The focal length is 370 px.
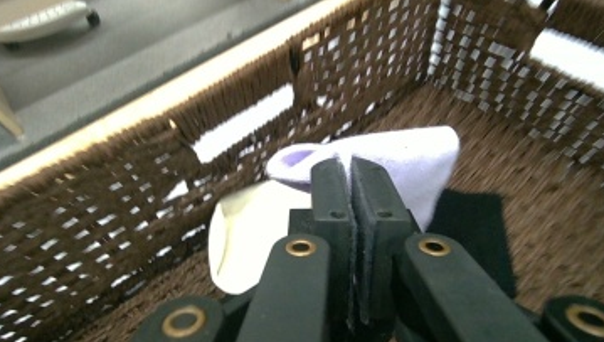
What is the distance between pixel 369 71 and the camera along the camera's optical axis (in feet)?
0.93

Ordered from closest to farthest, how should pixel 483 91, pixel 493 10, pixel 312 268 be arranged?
pixel 312 268
pixel 493 10
pixel 483 91

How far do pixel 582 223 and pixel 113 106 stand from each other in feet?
4.57

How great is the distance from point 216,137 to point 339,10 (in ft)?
0.37

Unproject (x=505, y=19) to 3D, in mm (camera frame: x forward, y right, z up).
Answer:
(254, 144, 107)

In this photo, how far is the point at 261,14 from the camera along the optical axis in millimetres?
1579

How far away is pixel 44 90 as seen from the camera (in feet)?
4.56

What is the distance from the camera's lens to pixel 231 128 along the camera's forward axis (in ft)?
0.74

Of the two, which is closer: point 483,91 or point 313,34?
point 313,34

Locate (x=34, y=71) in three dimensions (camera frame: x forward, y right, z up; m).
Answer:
(1.468, -1.084, 0.402)

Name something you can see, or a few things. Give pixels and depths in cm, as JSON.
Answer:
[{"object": "dark cloth", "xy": [475, 226], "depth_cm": 24.3}]

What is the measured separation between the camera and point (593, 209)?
0.25 metres

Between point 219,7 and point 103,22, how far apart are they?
0.53 metres

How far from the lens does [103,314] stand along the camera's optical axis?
23.9 cm

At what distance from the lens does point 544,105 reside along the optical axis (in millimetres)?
268

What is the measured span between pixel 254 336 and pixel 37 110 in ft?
5.31

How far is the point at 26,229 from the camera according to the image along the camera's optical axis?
0.18 metres

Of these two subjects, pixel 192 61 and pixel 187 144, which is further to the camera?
pixel 192 61
